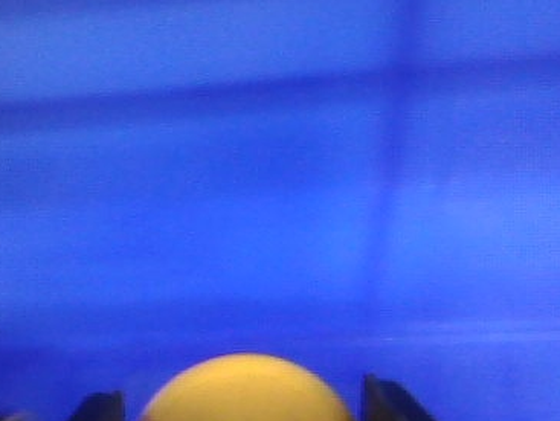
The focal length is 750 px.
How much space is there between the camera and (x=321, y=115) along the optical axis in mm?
129

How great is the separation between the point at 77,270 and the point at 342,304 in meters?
0.072

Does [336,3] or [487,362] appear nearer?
[336,3]

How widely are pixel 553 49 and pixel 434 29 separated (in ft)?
0.065

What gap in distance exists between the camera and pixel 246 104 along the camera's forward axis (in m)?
0.125

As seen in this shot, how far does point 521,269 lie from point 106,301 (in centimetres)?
10.5

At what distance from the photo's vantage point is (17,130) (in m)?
0.126

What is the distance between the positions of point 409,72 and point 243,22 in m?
0.029

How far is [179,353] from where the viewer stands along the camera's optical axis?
0.229 metres

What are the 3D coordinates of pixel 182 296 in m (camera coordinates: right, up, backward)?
(-0.025, -0.022, -0.194)

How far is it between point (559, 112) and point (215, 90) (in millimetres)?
59

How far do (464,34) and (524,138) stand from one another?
0.032 meters

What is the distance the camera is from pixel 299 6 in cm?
10.8

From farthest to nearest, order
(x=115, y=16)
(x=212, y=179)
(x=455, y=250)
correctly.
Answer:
(x=455, y=250) > (x=212, y=179) > (x=115, y=16)

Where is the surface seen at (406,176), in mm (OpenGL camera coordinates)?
(24, 7, -148)

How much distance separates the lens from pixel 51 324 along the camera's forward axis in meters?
0.206

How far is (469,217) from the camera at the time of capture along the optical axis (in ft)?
0.536

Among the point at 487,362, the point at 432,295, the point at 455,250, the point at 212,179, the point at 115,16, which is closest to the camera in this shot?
the point at 115,16

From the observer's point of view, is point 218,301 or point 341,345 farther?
point 341,345

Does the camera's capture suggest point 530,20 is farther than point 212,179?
No

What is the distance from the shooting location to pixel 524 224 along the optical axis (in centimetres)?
16.8

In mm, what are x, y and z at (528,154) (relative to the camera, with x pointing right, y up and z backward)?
(46, 10, -144)

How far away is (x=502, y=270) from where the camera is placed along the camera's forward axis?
0.189 metres
